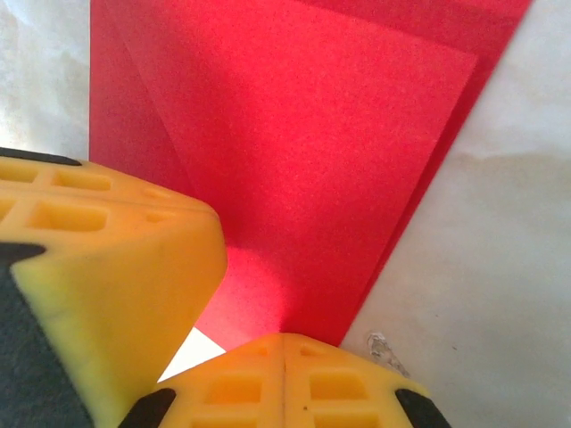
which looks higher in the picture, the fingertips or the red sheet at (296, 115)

the red sheet at (296, 115)

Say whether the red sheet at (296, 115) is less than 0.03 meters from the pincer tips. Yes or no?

no

